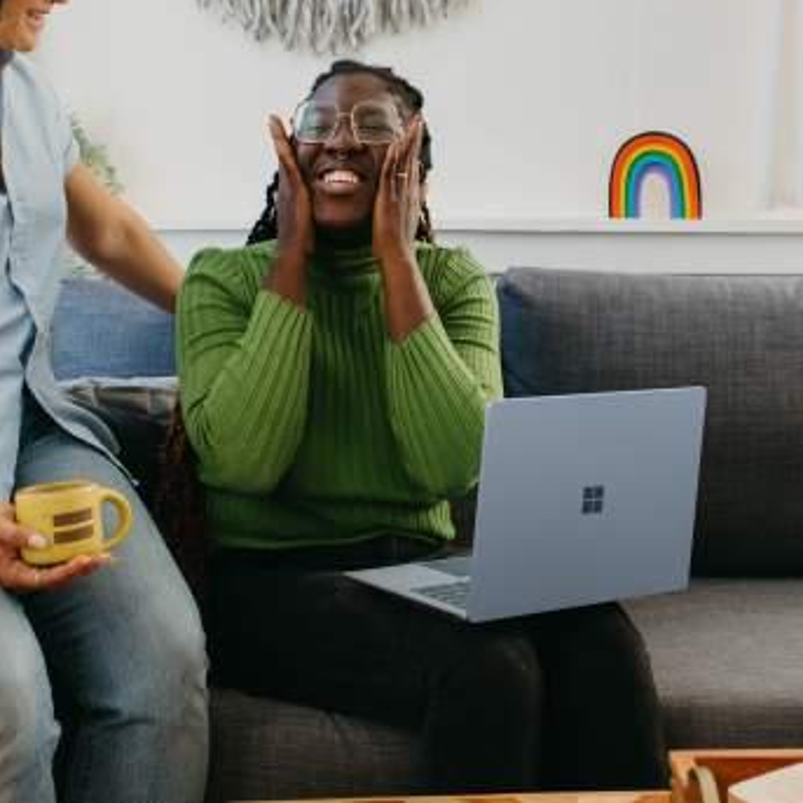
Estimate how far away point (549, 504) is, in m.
1.602
